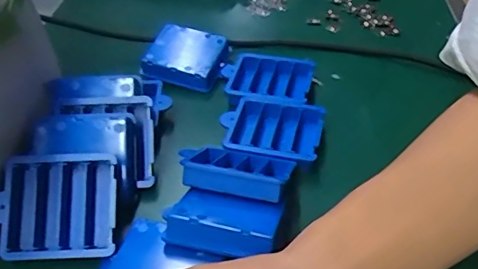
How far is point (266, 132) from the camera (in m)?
0.385
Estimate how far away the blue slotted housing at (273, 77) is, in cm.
44.9
